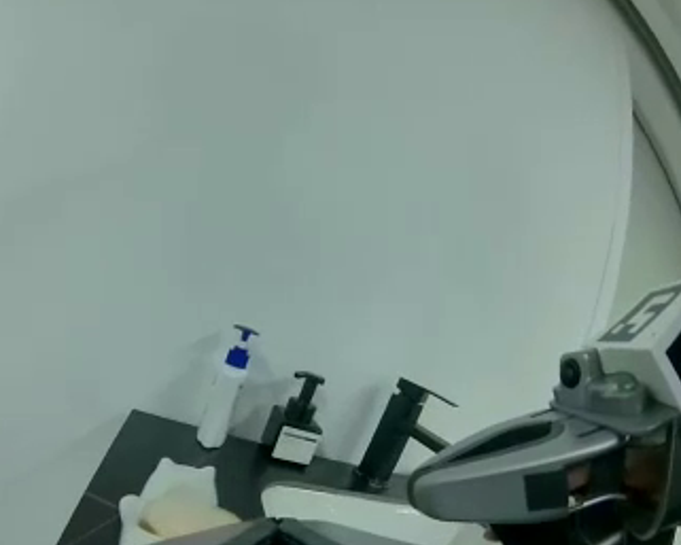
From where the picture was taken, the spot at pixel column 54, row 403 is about 32.1 centimetres away.
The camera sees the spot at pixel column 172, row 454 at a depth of 29.5 centimetres.
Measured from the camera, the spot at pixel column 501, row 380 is 64.5 centimetres away.
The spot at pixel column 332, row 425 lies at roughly 49.0 centimetres from the camera.
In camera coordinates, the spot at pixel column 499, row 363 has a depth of 64.2 centimetres.
